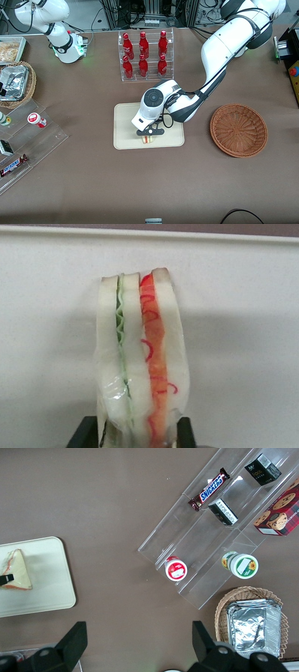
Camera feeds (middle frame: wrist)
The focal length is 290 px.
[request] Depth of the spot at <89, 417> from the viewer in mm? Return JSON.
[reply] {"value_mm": 154}
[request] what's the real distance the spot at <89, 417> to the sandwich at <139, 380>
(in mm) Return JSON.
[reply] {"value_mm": 33}
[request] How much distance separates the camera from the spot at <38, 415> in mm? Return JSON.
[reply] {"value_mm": 217}
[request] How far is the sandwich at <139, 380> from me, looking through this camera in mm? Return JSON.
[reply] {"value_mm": 151}
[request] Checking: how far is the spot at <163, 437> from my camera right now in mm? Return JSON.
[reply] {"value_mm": 148}
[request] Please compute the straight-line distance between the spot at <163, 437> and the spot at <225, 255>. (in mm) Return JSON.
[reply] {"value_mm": 131}
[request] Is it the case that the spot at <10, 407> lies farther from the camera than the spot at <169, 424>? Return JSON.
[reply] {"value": true}
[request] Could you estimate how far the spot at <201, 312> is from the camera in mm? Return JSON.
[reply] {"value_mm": 210}
